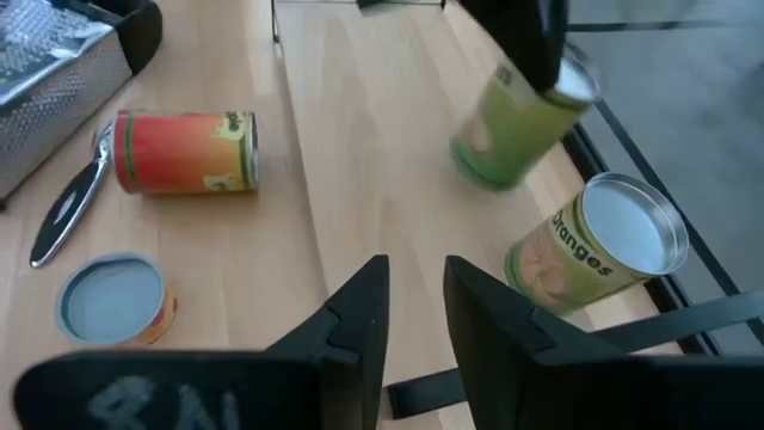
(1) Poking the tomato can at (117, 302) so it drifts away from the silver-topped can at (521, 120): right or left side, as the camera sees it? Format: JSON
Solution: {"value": "right"}
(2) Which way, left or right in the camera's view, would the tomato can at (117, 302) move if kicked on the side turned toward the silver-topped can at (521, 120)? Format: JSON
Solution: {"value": "left"}
